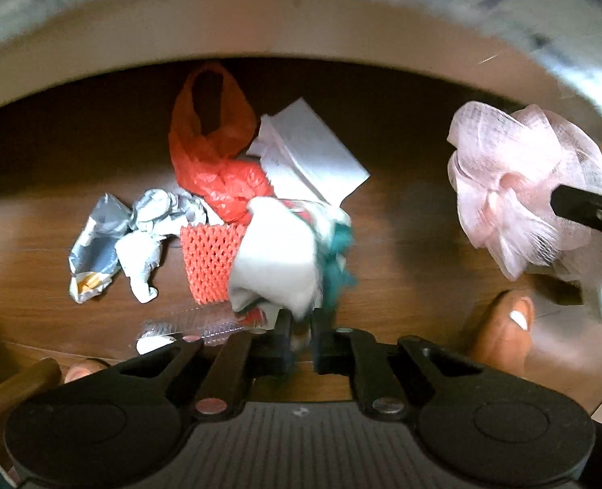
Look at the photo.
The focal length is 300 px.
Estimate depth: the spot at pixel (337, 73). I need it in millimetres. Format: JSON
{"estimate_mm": 332}
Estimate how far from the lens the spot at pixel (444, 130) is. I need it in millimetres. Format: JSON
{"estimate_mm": 360}
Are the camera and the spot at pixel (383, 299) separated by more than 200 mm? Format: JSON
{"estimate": true}
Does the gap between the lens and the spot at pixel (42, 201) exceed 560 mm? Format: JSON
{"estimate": false}
